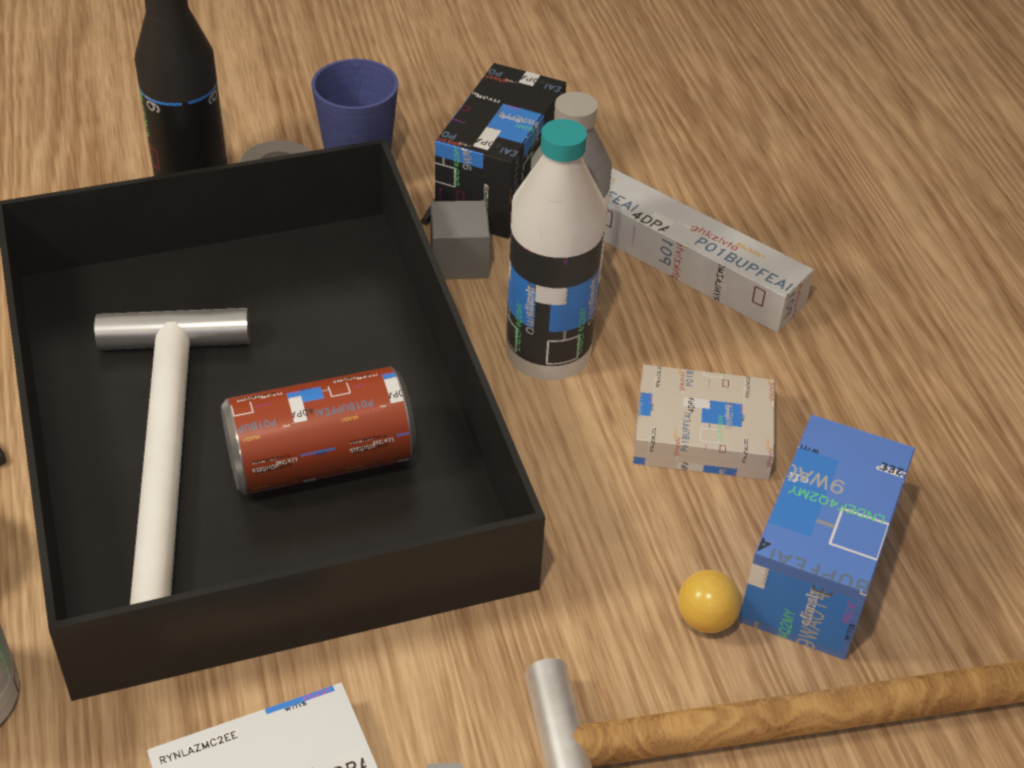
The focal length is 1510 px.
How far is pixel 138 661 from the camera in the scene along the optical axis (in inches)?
35.90

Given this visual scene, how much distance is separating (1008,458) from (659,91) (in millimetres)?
493

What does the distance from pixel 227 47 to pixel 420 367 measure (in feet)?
1.512

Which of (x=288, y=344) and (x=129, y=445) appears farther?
(x=288, y=344)

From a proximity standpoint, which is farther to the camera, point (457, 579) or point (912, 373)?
point (912, 373)

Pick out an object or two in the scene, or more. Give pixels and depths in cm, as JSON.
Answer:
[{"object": "bottle", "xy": [555, 259], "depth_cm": 103.8}, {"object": "can", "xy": [318, 429], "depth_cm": 99.9}]

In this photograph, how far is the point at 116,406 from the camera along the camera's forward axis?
1.086 metres

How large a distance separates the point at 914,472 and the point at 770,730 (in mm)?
260

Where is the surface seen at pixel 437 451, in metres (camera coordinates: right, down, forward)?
(-0.052, 0.048, 1.066)

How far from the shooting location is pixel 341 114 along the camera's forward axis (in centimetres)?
119.6

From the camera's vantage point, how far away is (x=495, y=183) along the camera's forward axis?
47.16 inches

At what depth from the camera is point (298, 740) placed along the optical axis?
2.902 feet

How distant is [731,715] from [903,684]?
0.110m

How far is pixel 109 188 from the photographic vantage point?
3.758 ft

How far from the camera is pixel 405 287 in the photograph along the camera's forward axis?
3.886ft

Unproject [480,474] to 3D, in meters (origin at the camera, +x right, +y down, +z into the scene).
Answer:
(-0.022, 0.063, 1.053)

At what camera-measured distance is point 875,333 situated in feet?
3.841

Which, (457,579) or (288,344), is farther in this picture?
(288,344)
